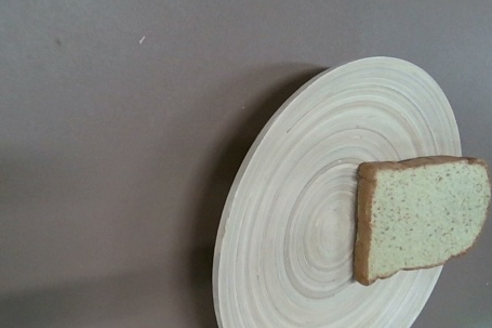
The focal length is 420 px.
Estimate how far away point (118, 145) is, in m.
0.261
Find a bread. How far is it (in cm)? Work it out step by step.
Location: (421, 205)
Endpoints: (422, 157), (422, 267)
Size in pixels = 267 - 157 = 110 px
True size ≈ 10.9 cm
Depth = focal length * true size / size in pixels = 420 * 10.9 / 110 = 41.6 cm
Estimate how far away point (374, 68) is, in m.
0.317
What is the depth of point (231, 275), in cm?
29.3
